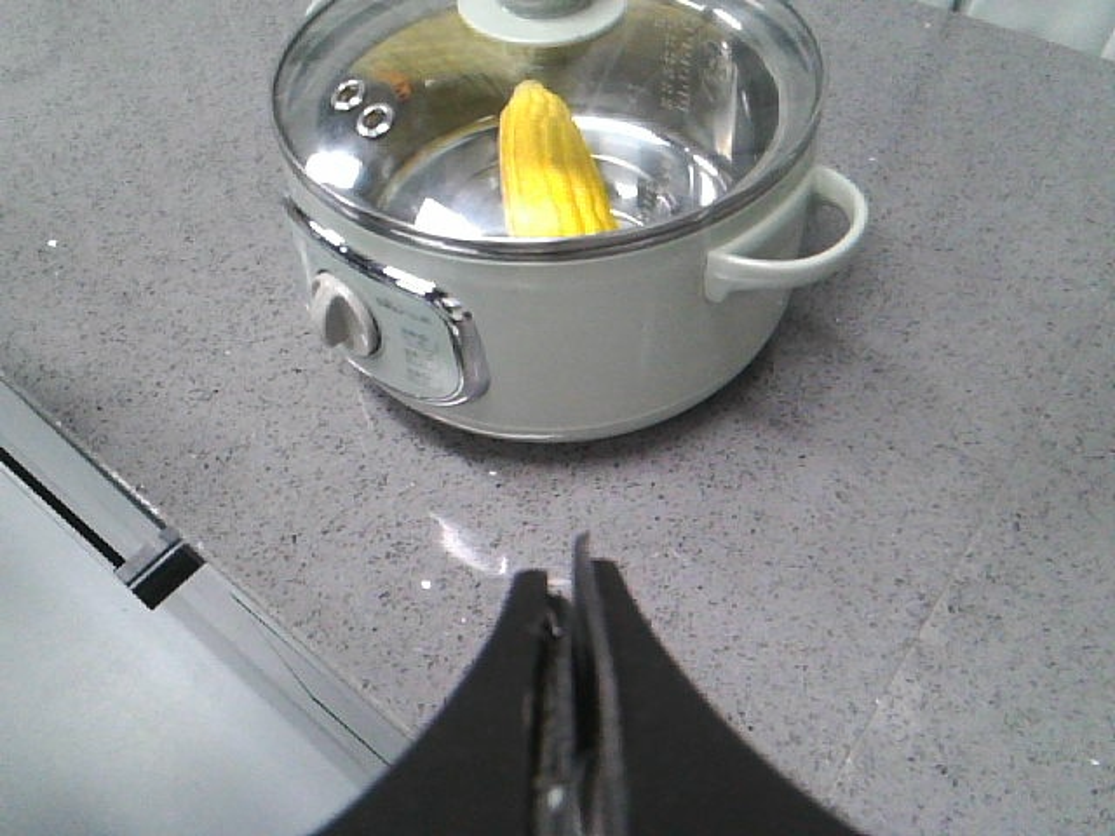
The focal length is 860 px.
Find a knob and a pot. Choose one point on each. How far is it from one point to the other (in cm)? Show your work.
Knob: at (342, 321), depth ≈ 36.2 cm
Pot: at (575, 338), depth ≈ 33.7 cm
Offset in the image plane ≈ 9.8 cm
Depth offset = 36.2 − 33.7 = 2.5 cm
Straight-line distance = √(offset in the image plane² + depth offset²) = √(9.8² + 2.5²) = 10.1 cm
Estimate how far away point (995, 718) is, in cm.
33.4
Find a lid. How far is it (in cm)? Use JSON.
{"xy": [690, 96], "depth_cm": 45.0}
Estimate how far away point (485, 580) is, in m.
0.38
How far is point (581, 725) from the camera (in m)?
0.10
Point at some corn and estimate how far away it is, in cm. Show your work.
Pixel: (554, 195)
Edges: (501, 163), (589, 154)
Apparent size = √((589 − 501)² + (163 − 154)²) = 88 px
True size ≈ 4.4 cm
Depth = focal length × true size / apparent size = 860 × 4.4 / 88 = 43.0 cm
